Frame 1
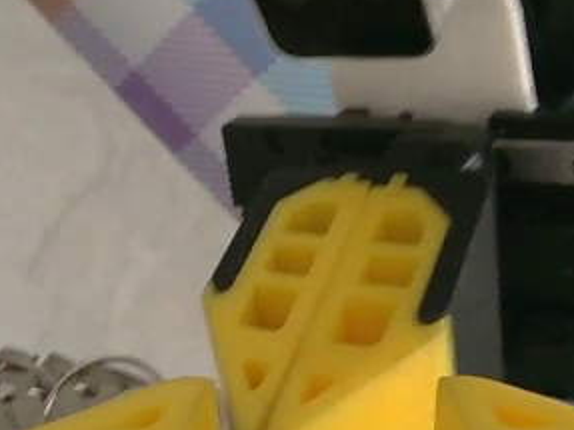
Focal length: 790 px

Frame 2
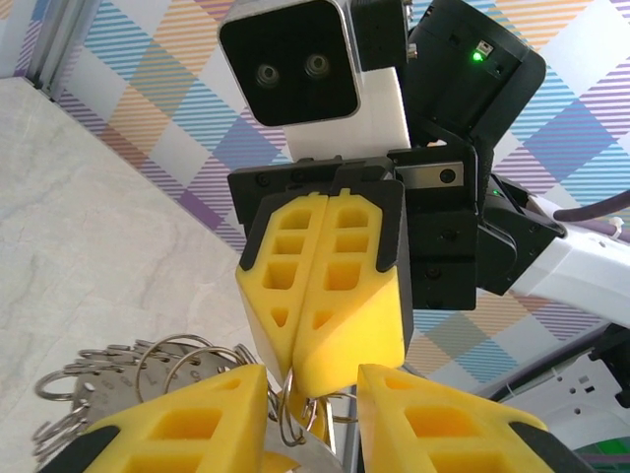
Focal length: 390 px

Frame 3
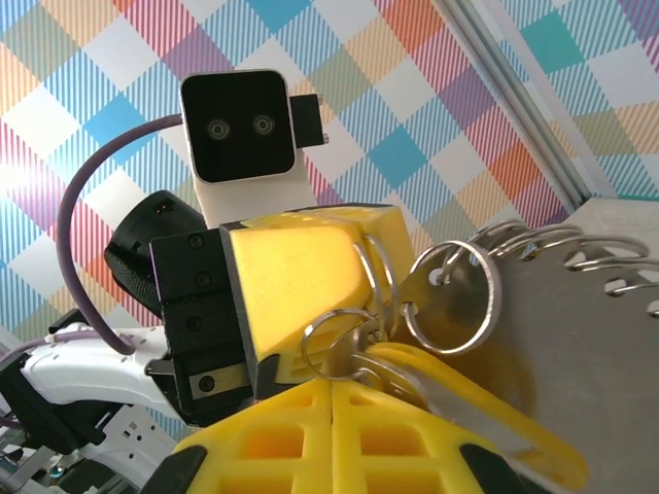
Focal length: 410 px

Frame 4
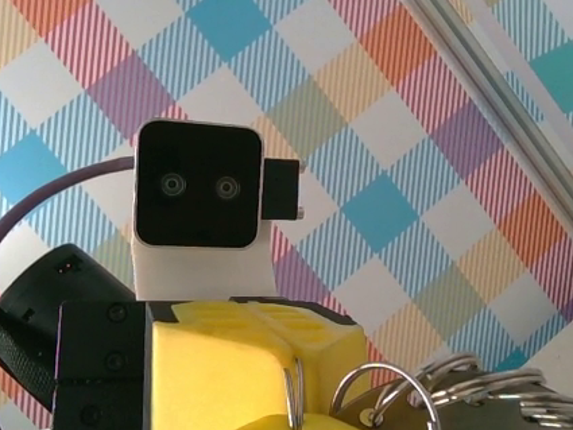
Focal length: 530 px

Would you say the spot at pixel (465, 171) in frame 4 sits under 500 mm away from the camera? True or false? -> false
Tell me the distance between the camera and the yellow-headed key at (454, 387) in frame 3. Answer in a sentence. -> The depth is 86 mm.
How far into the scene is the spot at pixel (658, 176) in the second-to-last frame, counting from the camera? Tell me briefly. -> Roughly 635 mm from the viewpoint.
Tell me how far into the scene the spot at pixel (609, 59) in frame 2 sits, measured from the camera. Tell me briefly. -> Approximately 506 mm.
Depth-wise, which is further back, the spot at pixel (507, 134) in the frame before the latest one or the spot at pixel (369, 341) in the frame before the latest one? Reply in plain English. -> The spot at pixel (507, 134) in the frame before the latest one, by depth.
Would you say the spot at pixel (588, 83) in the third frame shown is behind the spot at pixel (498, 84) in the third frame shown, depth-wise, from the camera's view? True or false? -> false
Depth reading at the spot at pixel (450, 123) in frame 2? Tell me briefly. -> About 200 mm from the camera.
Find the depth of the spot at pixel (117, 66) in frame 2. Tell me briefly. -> Maybe 631 mm.
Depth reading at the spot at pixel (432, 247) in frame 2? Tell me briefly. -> Roughly 160 mm from the viewpoint.
